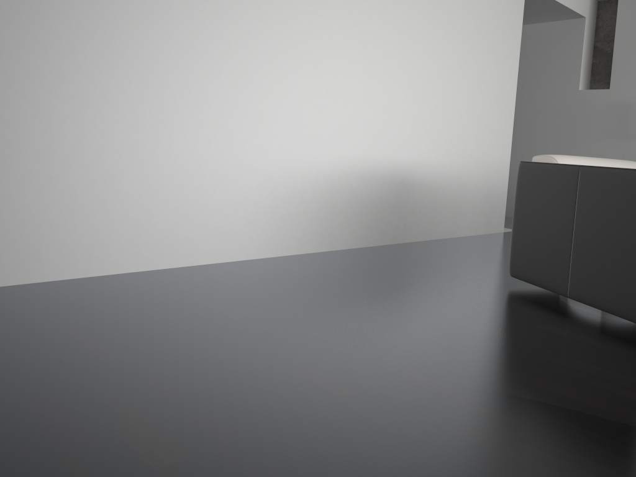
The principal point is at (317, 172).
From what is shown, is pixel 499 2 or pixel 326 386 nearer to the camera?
pixel 326 386

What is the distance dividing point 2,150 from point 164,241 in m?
0.83

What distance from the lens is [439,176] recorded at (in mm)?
4251

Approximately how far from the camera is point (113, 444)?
115cm

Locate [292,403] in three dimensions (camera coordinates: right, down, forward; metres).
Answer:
(-0.07, 0.58, 1.39)

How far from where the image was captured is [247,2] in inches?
114

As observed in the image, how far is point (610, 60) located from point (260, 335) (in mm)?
5627

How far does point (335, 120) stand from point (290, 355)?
6.39 ft

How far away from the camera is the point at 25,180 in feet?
7.31

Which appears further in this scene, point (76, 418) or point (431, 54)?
point (431, 54)

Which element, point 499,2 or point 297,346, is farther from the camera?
point 499,2

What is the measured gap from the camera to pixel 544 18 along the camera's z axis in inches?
239

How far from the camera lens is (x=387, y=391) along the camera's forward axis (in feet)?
4.91

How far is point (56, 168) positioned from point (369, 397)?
1.63m

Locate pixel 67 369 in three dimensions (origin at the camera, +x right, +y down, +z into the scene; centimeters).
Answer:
(-68, 53, 148)

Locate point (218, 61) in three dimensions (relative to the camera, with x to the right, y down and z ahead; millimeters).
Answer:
(-511, -569, 2803)

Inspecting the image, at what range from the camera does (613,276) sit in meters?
2.27

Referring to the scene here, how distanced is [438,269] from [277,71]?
146cm

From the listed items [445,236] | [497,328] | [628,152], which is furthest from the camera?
[628,152]

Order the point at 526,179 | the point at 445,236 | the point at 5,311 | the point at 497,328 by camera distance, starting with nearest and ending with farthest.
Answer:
the point at 5,311 < the point at 497,328 < the point at 526,179 < the point at 445,236

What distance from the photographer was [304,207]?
3304mm

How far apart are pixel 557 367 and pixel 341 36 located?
2.29 meters

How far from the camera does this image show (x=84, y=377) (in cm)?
144
